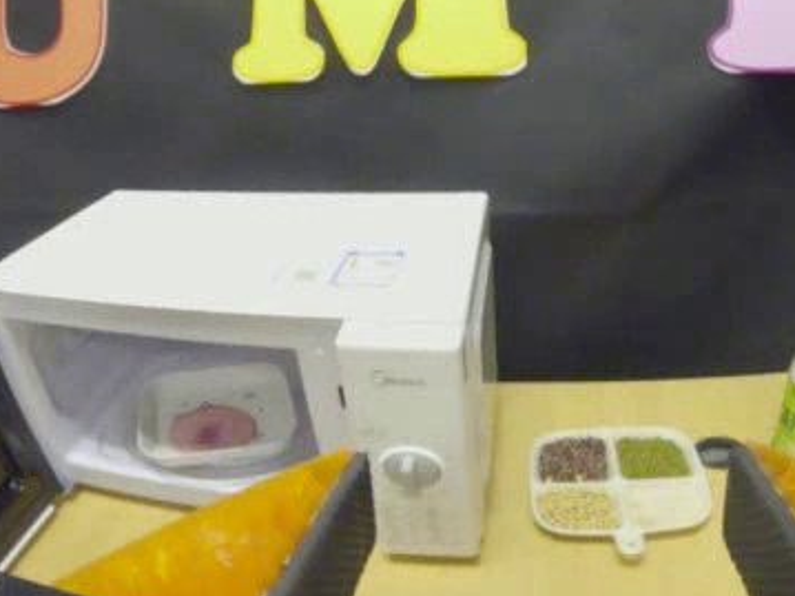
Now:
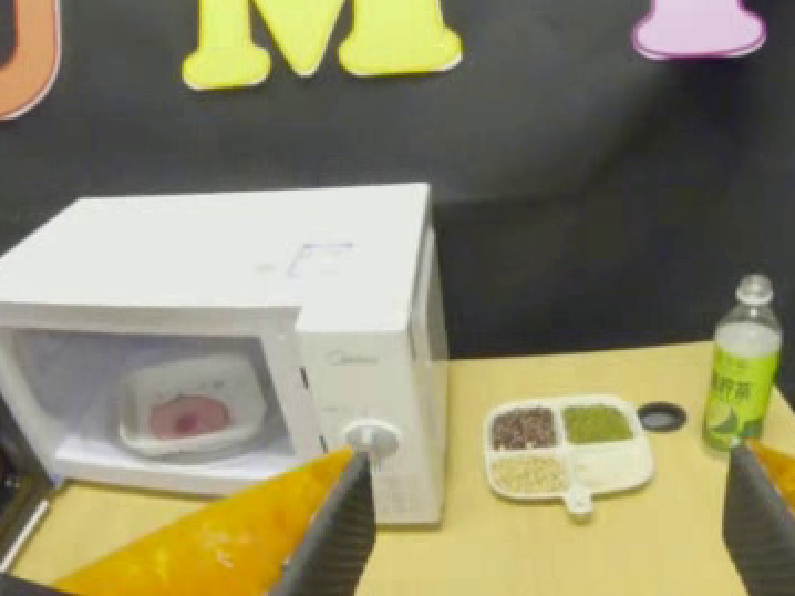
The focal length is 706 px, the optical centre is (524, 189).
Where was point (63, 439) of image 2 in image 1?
[75, 443]
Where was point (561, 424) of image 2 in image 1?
[614, 456]
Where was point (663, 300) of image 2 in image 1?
[731, 328]
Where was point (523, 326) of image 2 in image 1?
[581, 351]
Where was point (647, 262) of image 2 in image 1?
[716, 288]
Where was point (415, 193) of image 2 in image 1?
[472, 203]
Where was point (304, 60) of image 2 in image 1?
[361, 58]
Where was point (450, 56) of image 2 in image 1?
[515, 60]
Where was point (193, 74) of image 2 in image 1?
[244, 67]
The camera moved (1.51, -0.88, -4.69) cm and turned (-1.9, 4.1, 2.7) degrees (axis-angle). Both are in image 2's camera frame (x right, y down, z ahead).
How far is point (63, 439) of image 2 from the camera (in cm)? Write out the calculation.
Same point in image 1: (75, 443)
Lens distortion: too large to triangulate
Estimated depth: about 55.4 cm
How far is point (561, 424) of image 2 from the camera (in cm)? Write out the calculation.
Same point in image 1: (614, 456)
Lens distortion: too large to triangulate
Estimated depth: about 68.3 cm
